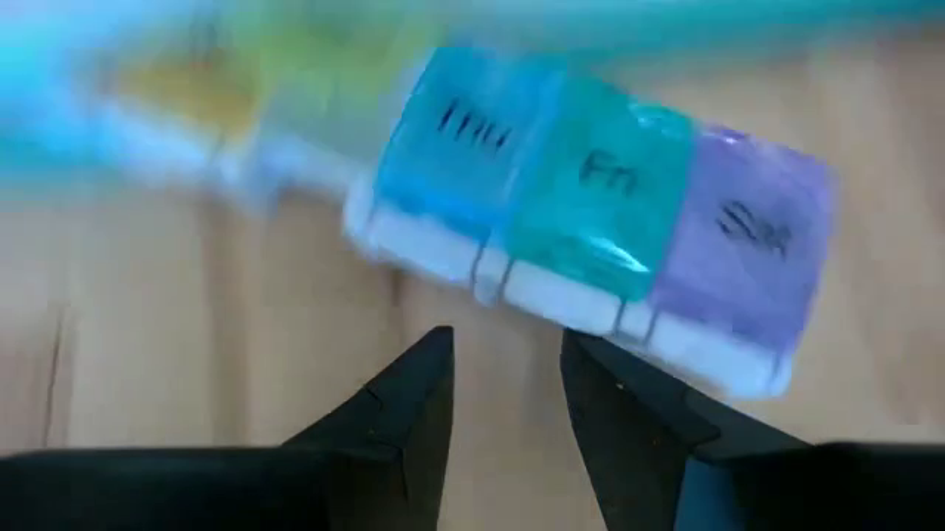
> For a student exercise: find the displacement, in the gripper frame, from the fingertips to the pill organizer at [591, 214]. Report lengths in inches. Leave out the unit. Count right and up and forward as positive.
0.6, 1.2, 0.0
